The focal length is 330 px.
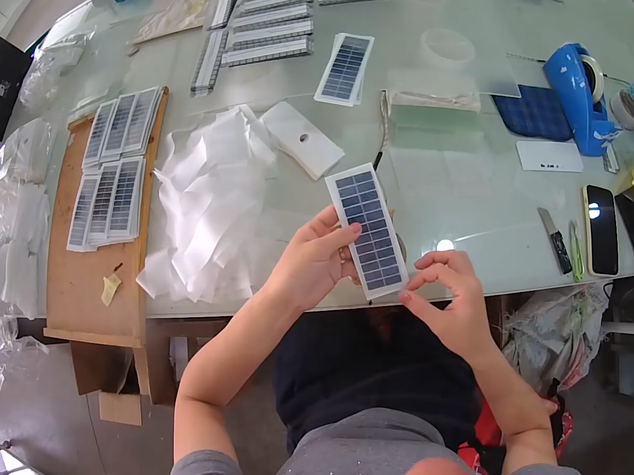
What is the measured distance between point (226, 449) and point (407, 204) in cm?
40.8

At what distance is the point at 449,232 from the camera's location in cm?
46.4

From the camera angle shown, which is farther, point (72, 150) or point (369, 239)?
point (72, 150)

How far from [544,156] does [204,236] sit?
57.5cm

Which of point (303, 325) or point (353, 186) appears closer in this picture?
point (353, 186)

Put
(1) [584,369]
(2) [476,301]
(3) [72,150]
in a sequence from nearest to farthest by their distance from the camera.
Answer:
(2) [476,301], (3) [72,150], (1) [584,369]

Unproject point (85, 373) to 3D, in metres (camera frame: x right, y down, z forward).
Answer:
(-0.892, 0.490, 0.928)

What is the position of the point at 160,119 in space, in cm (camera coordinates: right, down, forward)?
(-30.0, -23.4, 55.1)

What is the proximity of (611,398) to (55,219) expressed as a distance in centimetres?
222.6

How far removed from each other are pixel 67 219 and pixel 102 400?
2.898 ft

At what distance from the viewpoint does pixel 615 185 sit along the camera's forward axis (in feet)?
1.416

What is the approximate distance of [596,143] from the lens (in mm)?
425

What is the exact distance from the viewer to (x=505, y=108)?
482mm

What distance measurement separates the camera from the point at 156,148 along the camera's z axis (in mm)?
538

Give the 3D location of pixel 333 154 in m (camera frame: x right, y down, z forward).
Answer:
(0.025, -0.125, 0.477)

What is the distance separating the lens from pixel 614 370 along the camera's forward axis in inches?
37.94

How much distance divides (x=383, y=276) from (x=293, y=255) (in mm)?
106

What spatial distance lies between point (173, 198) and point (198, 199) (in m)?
0.048

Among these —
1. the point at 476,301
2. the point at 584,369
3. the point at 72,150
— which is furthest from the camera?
the point at 584,369

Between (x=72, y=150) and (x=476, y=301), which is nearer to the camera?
(x=476, y=301)

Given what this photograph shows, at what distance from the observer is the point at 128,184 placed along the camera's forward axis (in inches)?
19.59

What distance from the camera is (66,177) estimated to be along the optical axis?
0.573 m

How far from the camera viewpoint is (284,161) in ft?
1.648
